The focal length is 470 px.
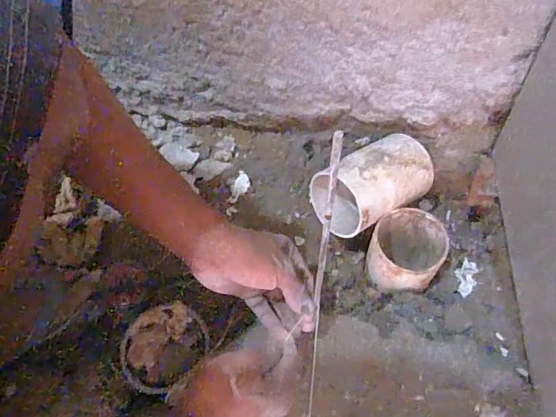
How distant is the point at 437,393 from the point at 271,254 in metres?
0.23

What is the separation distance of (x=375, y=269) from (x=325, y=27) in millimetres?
287

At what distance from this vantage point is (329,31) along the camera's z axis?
52.3 cm

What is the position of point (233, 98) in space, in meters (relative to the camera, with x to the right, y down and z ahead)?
(-0.059, -0.145, 0.625)

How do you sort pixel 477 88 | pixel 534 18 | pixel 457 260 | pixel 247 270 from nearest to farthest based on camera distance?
pixel 247 270
pixel 534 18
pixel 477 88
pixel 457 260

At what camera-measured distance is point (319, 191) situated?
60.9cm

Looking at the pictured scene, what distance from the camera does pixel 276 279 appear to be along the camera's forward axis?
41.6 cm

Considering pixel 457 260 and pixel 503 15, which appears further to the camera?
pixel 457 260

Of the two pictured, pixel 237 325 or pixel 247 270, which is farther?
pixel 237 325

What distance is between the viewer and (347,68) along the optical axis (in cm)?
56.3

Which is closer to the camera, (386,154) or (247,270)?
(247,270)

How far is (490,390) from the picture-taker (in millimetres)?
477

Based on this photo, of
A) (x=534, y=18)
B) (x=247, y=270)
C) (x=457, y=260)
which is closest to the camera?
(x=247, y=270)

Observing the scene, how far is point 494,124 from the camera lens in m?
0.62

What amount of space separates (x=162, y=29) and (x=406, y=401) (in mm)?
488

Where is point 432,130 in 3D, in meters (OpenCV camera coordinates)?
(0.213, -0.107, 0.648)

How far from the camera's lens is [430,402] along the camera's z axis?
478 millimetres

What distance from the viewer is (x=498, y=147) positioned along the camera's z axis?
0.62 metres

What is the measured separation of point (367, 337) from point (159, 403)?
232 millimetres

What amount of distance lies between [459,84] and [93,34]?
0.44 meters

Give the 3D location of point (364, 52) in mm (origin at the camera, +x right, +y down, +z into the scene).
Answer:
(99, -179, 542)

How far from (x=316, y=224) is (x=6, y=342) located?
38.2 centimetres

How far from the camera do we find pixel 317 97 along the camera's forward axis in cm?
60.8
